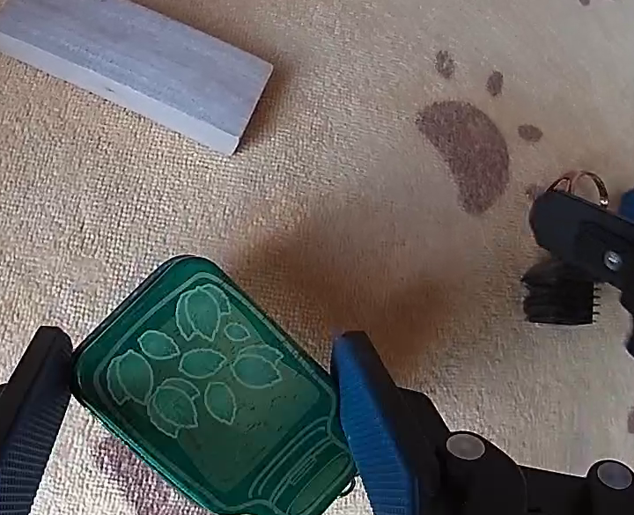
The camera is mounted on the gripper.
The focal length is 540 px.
Query: Point (629, 271) — depth?
Result: Its depth is about 148 mm.
Query: Please estimate how far point (629, 271) lies from point (489, 100).
Result: They're about 95 mm apart.
Query: how far between point (442, 319) and point (513, 379)
Result: Just about 39 mm.
Query: Tell me if point (253, 110) is nearer to the camera than 100 mm.
Result: No.
Query: how far away is point (595, 85) from point (253, 110)
Result: Roughly 180 mm.
Query: Which has the larger distance to the camera, point (196, 474) or point (513, 379)?
Result: My answer is point (513, 379).
